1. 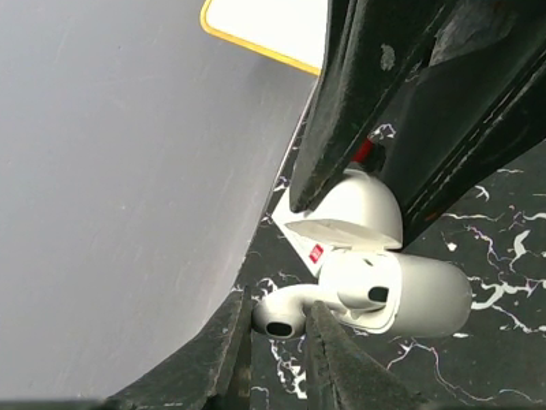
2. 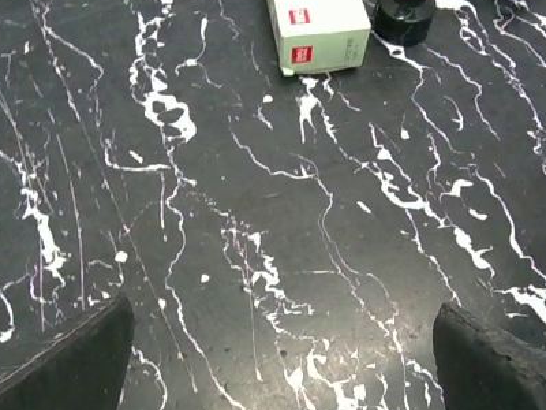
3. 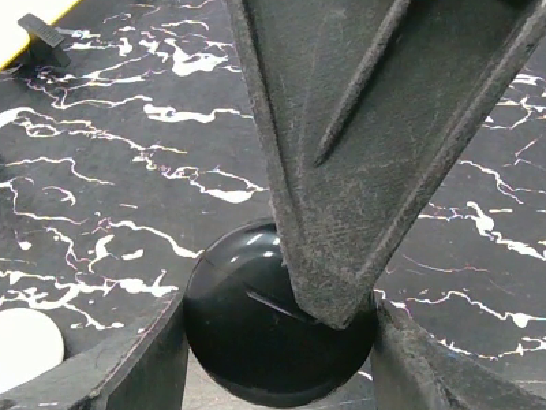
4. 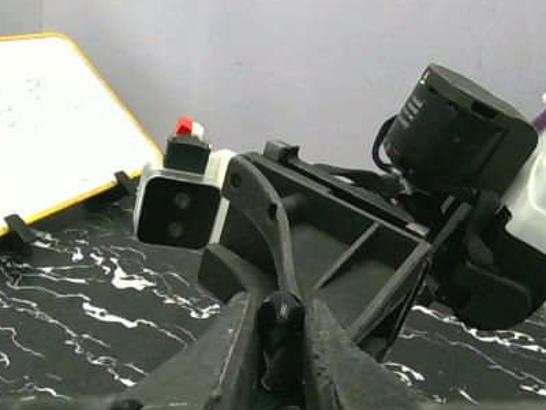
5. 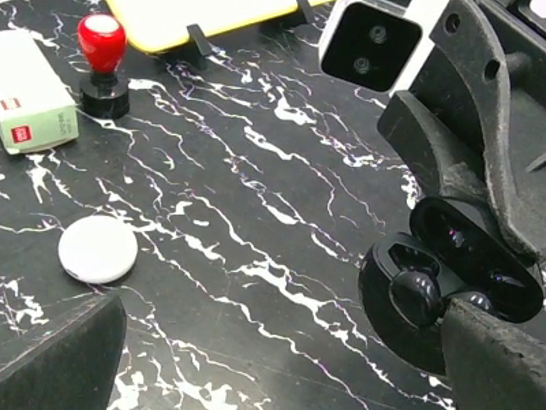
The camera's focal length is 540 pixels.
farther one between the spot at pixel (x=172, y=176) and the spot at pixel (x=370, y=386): The spot at pixel (x=172, y=176).
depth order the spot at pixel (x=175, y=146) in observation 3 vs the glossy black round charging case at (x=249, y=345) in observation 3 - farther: The spot at pixel (x=175, y=146) in observation 3.
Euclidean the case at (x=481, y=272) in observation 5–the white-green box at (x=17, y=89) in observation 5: 368 mm.
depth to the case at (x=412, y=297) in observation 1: 125 mm.
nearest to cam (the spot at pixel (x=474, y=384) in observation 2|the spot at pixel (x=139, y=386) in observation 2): The spot at pixel (x=474, y=384) in observation 2.
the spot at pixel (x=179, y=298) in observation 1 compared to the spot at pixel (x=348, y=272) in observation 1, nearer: The spot at pixel (x=348, y=272) in observation 1.
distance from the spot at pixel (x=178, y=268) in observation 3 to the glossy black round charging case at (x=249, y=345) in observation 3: 165 mm.
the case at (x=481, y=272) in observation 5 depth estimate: 158 mm.
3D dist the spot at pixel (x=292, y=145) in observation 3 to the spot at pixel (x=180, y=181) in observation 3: 224 mm.
